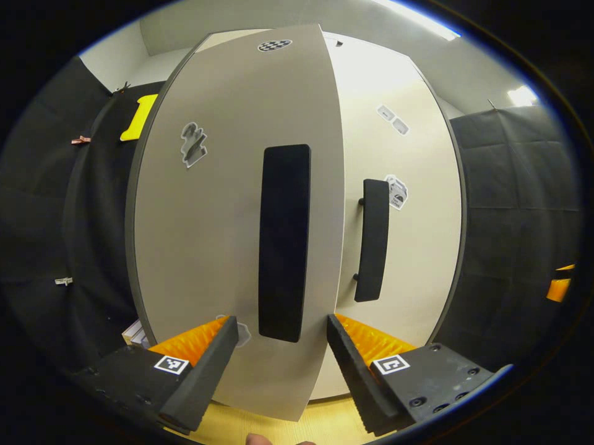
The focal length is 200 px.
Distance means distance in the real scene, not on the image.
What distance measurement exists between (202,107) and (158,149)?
0.259 ft

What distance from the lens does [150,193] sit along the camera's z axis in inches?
7.31

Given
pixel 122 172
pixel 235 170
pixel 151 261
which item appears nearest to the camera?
pixel 235 170

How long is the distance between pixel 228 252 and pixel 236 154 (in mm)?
96

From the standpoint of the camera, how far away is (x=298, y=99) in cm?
13.8

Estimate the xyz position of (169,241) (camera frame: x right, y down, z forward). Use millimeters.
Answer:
(-135, 22, 178)

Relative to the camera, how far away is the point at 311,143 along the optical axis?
13.7 cm

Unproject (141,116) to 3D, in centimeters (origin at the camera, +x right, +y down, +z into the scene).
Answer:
(-68.3, -55.3, 55.2)

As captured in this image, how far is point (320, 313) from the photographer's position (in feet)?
0.455

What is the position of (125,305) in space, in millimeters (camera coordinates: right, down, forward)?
(-721, 401, 531)

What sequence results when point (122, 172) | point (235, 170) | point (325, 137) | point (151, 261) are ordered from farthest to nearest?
1. point (122, 172)
2. point (151, 261)
3. point (235, 170)
4. point (325, 137)

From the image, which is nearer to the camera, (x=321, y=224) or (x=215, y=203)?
(x=321, y=224)

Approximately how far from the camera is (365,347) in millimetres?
87

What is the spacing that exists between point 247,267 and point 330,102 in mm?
169

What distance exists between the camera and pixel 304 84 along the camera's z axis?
13.7 centimetres

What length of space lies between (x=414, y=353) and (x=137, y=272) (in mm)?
310

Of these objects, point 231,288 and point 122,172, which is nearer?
point 231,288

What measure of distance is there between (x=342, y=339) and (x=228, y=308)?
111mm

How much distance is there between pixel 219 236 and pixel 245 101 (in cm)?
14.7

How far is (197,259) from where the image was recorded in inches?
6.61

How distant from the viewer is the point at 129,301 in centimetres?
54.0

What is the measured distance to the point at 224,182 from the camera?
157 millimetres
